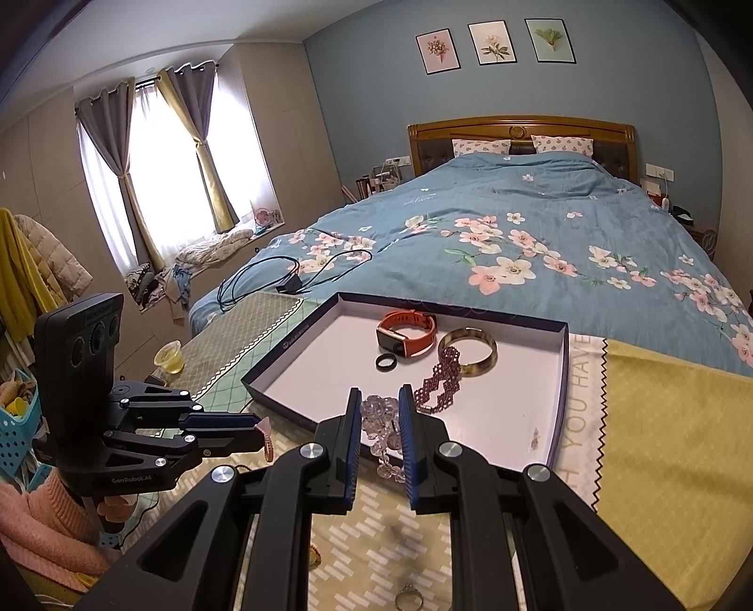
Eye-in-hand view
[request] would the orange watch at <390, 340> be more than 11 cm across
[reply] no
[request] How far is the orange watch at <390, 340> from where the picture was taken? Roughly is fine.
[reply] 0.31 m from the camera.
